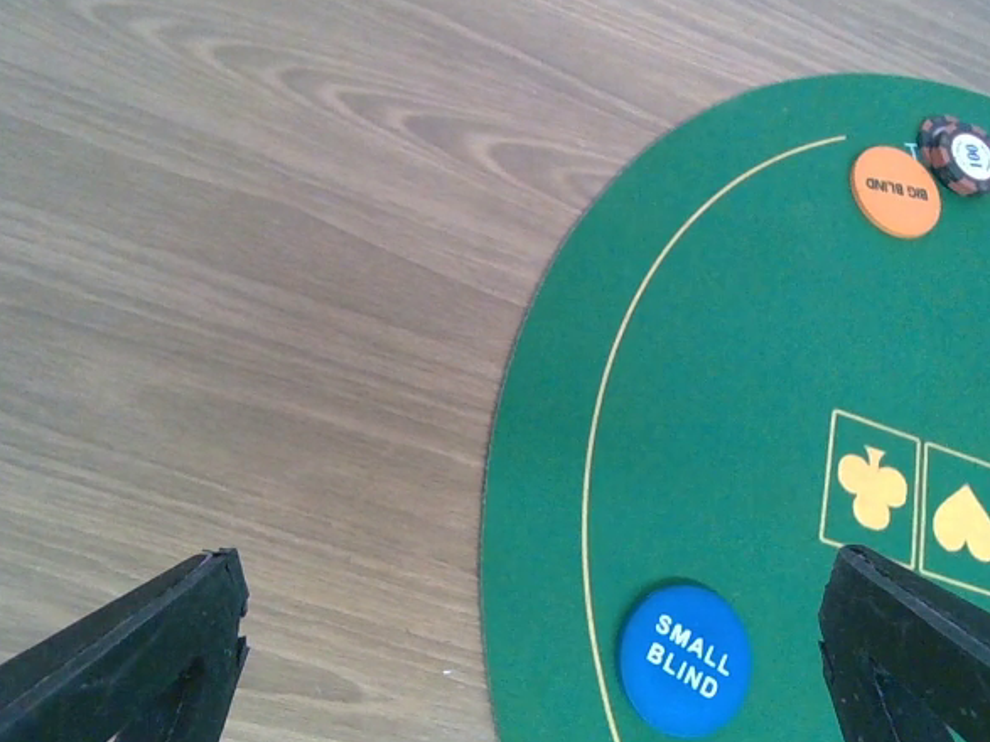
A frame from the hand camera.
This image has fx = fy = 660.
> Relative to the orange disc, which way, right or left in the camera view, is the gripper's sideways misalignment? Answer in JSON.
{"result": "left"}
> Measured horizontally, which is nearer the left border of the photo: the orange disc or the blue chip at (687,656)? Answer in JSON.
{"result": "the blue chip"}
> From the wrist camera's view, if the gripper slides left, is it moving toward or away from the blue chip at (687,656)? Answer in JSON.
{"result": "away from"}
